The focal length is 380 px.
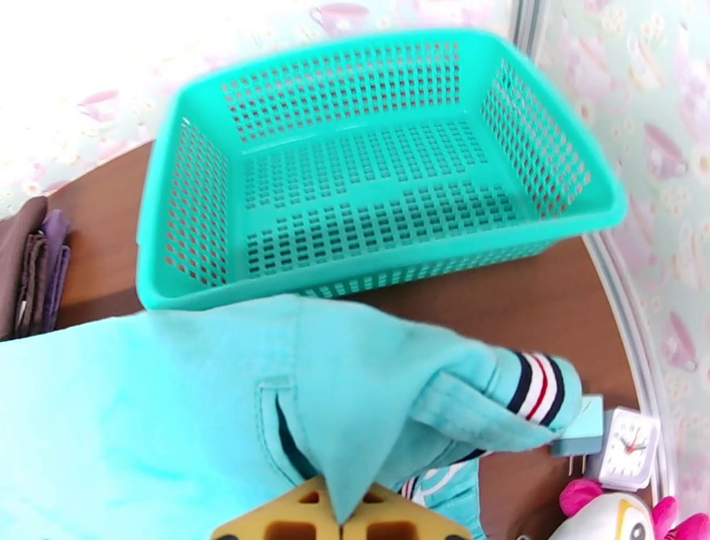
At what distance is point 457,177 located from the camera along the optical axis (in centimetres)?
34.3

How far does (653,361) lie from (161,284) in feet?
1.541

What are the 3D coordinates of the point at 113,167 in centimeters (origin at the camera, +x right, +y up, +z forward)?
(-33.4, 18.2, 42.6)

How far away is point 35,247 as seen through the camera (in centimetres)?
30.9

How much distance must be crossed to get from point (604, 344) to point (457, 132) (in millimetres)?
264

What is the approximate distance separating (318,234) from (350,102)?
0.509 ft

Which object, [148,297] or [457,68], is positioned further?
[457,68]

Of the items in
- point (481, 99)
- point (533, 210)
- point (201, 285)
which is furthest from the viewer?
point (481, 99)

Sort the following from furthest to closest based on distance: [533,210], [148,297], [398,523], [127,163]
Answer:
[127,163] > [533,210] > [148,297] > [398,523]

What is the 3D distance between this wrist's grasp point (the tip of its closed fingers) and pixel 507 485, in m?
0.210

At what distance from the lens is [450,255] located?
0.663ft

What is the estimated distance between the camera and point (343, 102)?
14.18 inches

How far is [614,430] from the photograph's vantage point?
21.5cm

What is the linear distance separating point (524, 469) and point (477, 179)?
26.6 cm

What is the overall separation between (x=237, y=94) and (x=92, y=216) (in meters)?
0.253

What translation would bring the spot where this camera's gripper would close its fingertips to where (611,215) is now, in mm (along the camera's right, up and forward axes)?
(175, 103, 107)

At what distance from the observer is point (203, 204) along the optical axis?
307 millimetres

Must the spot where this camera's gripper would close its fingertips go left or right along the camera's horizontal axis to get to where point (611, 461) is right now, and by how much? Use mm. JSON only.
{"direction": "right", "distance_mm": 200}

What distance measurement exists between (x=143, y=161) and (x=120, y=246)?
13.4cm

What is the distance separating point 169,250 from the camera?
0.245m

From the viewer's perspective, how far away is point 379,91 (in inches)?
13.89

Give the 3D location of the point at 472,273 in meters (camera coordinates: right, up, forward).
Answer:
(0.106, 0.018, 0.306)

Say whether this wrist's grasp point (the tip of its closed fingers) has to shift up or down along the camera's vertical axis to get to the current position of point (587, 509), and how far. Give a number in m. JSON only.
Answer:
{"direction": "down", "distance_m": 0.097}

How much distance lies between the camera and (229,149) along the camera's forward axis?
1.228 feet

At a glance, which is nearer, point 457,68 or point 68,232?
point 457,68

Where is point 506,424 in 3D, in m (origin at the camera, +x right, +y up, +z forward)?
(0.043, -0.035, 0.091)

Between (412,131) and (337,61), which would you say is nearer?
(337,61)
